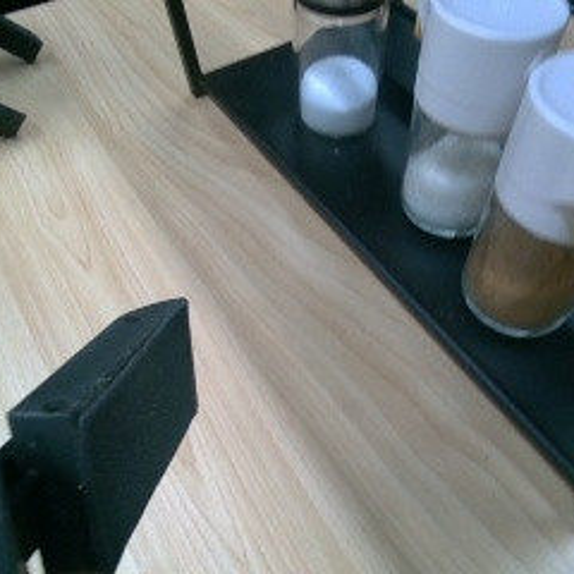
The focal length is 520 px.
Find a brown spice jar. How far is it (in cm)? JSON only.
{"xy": [527, 273], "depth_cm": 22.8}
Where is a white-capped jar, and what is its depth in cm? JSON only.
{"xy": [338, 25], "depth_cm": 29.5}
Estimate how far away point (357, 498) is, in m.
0.242
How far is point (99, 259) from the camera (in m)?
0.317
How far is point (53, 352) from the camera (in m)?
0.280
